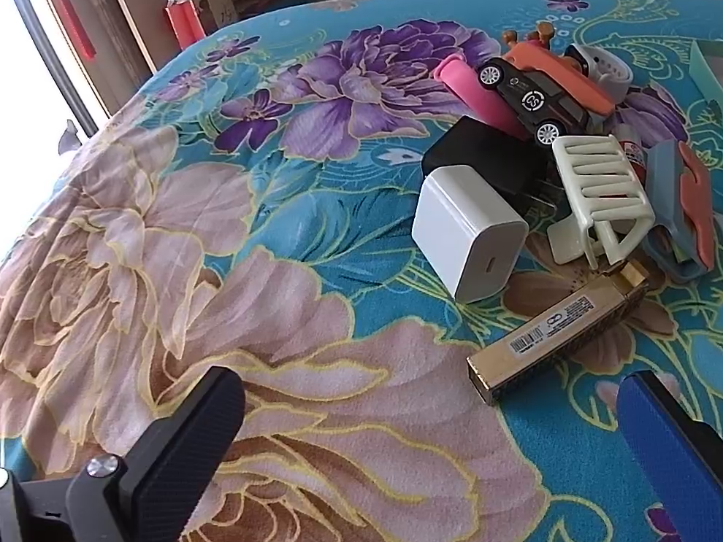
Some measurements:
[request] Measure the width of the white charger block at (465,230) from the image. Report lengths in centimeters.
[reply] Approx. 5.2 cm
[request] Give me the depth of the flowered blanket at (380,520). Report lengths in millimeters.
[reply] Approx. 133 mm
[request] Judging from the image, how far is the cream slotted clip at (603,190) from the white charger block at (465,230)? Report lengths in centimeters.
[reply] Approx. 5.6 cm
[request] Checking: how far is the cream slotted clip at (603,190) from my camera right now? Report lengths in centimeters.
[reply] Approx. 16.4 cm
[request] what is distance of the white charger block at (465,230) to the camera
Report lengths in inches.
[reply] Approx. 6.6 in
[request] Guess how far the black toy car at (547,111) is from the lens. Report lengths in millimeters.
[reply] Approx. 193 mm
